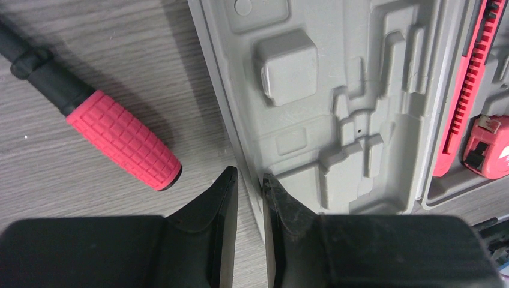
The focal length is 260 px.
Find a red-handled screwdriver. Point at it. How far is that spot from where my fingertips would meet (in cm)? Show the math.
Where the fingertips would meet: at (248, 176), depth ≈ 14.9 cm
Red-handled screwdriver: at (115, 132), depth ≈ 11.2 cm
Ahead = object depth - fingertip depth = 11.2 - 14.9 = -3.7 cm
Right of the fingertips ≈ -5.7 cm
Down from the fingertips ≈ -2.4 cm
Total distance = sqrt(ahead^2 + right^2 + down^2) = sqrt((-3.7)^2 + (-5.7)^2 + (-2.4)^2) = 7.2 cm
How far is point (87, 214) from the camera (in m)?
0.15
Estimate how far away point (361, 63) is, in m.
0.14
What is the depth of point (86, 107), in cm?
10.5
